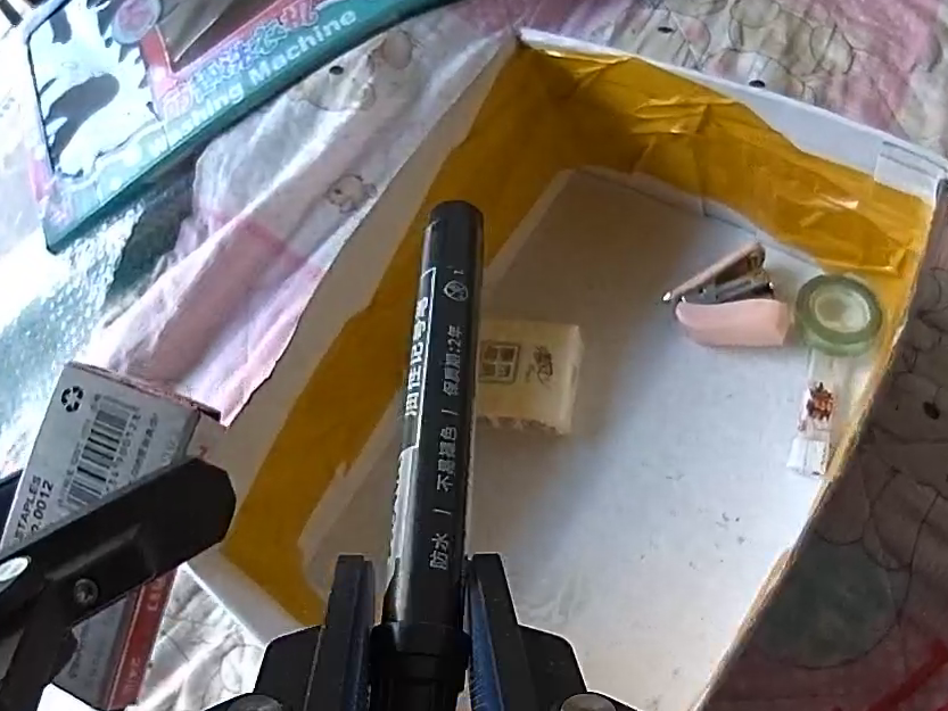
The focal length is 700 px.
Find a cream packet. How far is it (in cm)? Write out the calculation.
Position in the image: (534, 377)
Edge pixels: (520, 424), (535, 320)
Apparent span = sqrt((535 - 520)^2 + (424 - 320)^2) = 105 px
Actual span ≈ 5.6 cm
Distance = focal length * actual span / apparent span = 700 * 5.6 / 105 = 37.3 cm
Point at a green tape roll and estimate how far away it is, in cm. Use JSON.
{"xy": [838, 311], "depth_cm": 31.0}
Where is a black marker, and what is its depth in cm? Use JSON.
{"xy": [437, 428], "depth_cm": 12.8}
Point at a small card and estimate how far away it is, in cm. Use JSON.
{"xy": [818, 422], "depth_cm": 30.2}
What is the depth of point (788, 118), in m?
0.26
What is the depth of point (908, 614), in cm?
25.9
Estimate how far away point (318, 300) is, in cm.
32.1
